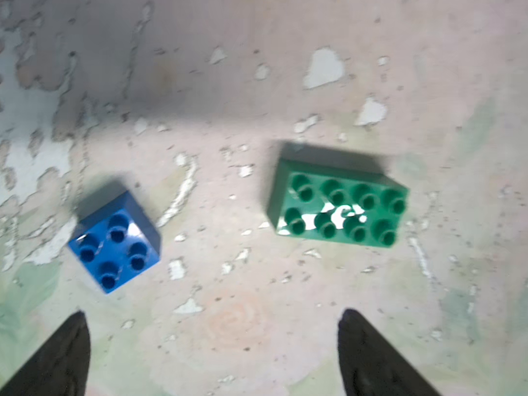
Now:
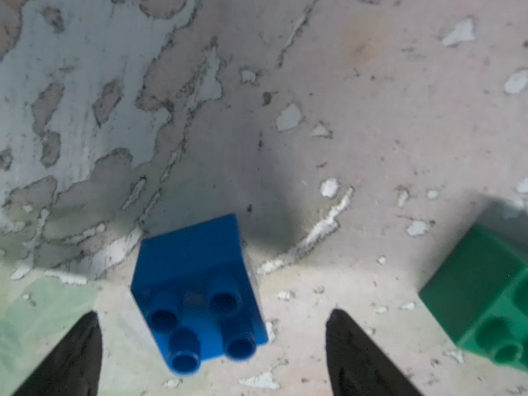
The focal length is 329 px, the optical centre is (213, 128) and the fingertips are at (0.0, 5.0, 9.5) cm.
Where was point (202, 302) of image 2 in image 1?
[107, 238]
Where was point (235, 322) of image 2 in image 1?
[130, 247]
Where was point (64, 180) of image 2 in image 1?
[22, 196]
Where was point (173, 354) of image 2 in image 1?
[100, 277]
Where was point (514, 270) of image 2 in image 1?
[291, 177]
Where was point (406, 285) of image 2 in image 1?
[255, 210]
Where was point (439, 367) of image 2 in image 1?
[306, 265]
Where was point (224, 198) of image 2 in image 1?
[120, 182]
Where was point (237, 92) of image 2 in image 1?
[107, 118]
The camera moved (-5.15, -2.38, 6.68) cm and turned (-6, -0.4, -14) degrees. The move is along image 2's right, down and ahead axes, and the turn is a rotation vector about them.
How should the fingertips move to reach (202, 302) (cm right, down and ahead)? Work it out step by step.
In image 1: (107, 238)
Lens distortion: small
With the camera's turn undone = (107, 238) rotated by (6, 0.4, 14) degrees = (93, 173)
Parallax in y = 173 - 302 = -129 px
Pixels from centre = 173 - 128 = 45 px
Depth = (focal length × move down - pixels from centre × move ahead) / parallax = (329 × (-2.38) - 45 × 6.68) / (-129) = (-783.02 - 300.6) / (-129) = -1083.62 / (-129) = 8.4 cm
Right of the camera ≈ -0.3 cm
Down from the camera ≈ 4.1 cm
From the fingertips = (right, down, depth) - fingertips = (-0.3, 4.1, 8.4) - (0.0, 5.0, 9.5) = (-0.3, -0.9, -1.1) cm
Between the fingers? maybe
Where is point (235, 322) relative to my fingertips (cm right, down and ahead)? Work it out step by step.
In image 1: (130, 247)
Lens distortion: small
With the camera's turn undone = (130, 247) rotated by (6, 0.4, 14) degrees = (113, 187)
Parallax in y = 187 - 322 = -135 px
Pixels from centre = 187 - 128 = 59 px
Depth = (focal length × move down - pixels from centre × move ahead) / parallax = (329 × (-2.38) - 59 × 6.68) / (-135) = (-783.02 - 394.12) / (-135) = -1177.14 / (-135) = 8.7 cm
Right of the camera ≈ 0.6 cm
Down from the camera ≈ 4.8 cm
From the fingertips = (right, down, depth) - fingertips = (0.6, 4.8, 8.7) - (0.0, 5.0, 9.5) = (0.6, -0.2, -0.8) cm
Between the fingers? yes
